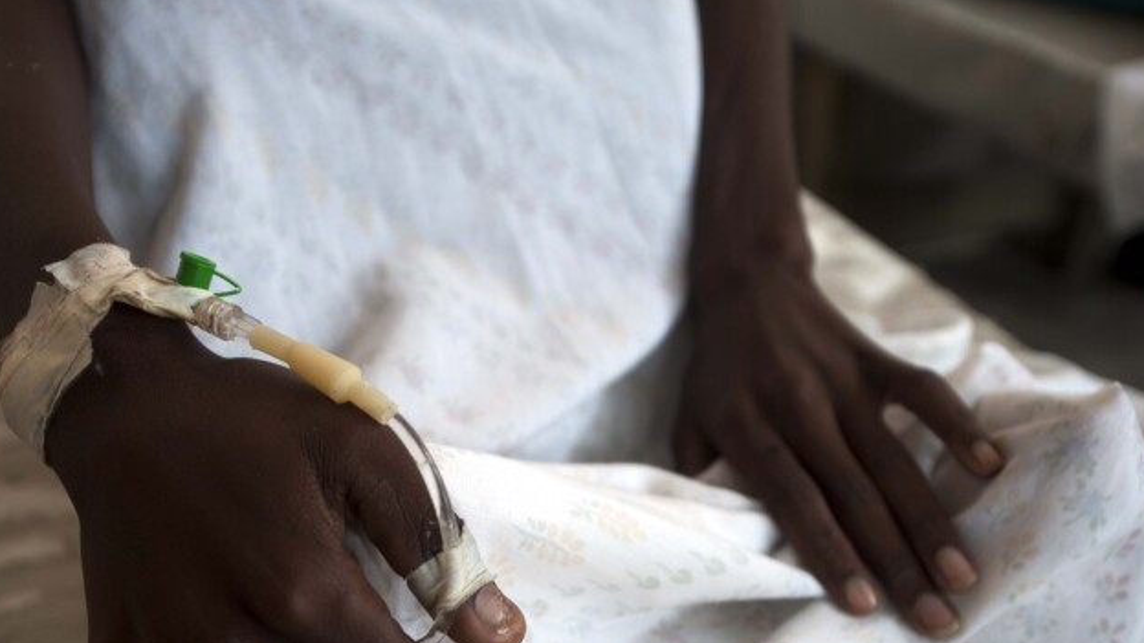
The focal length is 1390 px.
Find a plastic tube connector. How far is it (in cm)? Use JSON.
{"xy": [294, 348], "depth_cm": 31.7}
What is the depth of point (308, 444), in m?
0.311
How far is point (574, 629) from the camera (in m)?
0.376
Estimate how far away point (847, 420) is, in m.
0.438
